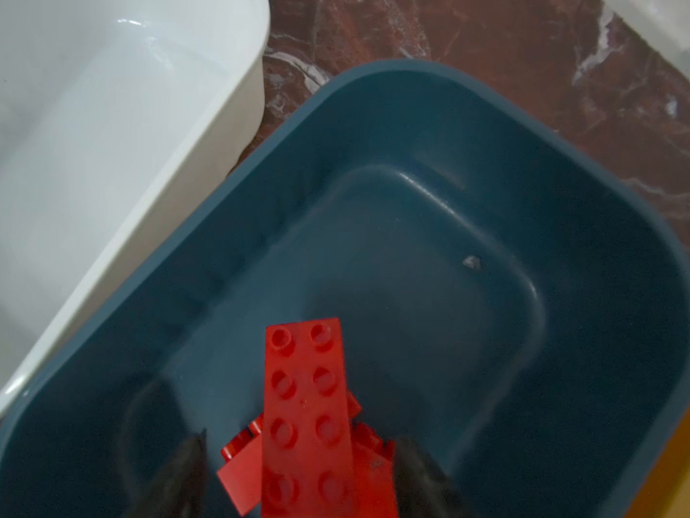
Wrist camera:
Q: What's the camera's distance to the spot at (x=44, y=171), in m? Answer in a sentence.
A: The depth of the spot at (x=44, y=171) is 0.181 meters.
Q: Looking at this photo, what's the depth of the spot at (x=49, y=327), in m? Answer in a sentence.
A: From the lens, the spot at (x=49, y=327) is about 0.105 meters away.
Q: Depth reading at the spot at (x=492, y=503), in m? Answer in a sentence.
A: From the viewpoint of this photo, the spot at (x=492, y=503) is 0.140 meters away.
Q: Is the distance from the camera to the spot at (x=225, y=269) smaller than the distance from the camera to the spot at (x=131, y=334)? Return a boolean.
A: False
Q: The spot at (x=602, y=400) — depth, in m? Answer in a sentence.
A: Relative to the camera, the spot at (x=602, y=400) sits at a depth of 0.138 meters.
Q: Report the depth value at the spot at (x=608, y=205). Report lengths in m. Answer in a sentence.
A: Relative to the camera, the spot at (x=608, y=205) sits at a depth of 0.144 meters.
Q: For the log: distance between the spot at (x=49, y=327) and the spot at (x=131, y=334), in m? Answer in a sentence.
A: Measured point to point, the spot at (x=49, y=327) and the spot at (x=131, y=334) are 0.029 meters apart.
